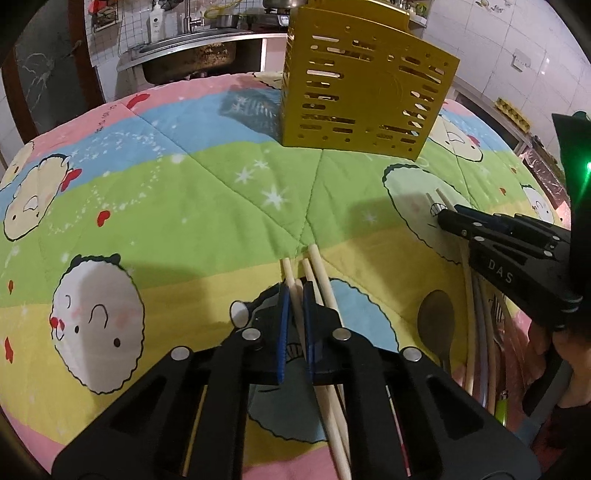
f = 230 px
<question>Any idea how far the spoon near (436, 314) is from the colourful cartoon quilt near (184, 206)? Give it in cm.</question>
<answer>18.6 cm.</answer>
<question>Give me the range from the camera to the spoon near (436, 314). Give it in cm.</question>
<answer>12.2 cm.</answer>
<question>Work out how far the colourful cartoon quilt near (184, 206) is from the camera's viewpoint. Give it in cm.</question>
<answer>14.7 cm.</answer>
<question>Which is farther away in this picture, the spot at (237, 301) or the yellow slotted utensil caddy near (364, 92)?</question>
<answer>The yellow slotted utensil caddy near (364, 92).</answer>
